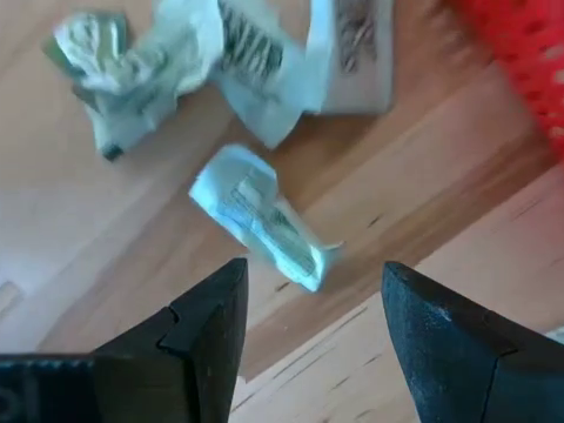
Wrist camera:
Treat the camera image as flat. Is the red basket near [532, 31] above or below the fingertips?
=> above
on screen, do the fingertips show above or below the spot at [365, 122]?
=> below
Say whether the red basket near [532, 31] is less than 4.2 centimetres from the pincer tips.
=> nope
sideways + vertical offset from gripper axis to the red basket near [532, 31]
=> right 5.2 centimetres, up 6.7 centimetres
